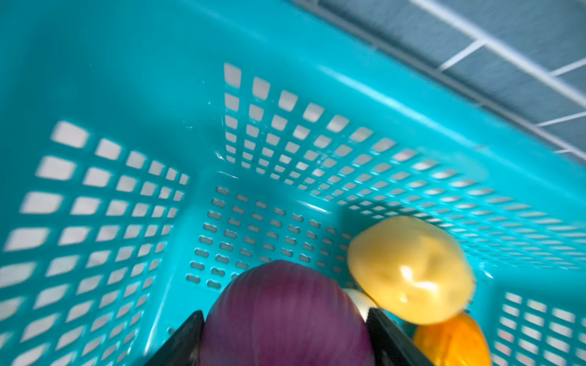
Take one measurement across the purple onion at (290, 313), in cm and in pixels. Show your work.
True span ≈ 5.7 cm
Edges: (209, 313), (359, 313)
Apparent span = 359 - 209 = 150 px
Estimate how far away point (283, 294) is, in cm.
7.1
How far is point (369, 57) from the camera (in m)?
0.063
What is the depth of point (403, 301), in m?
0.122
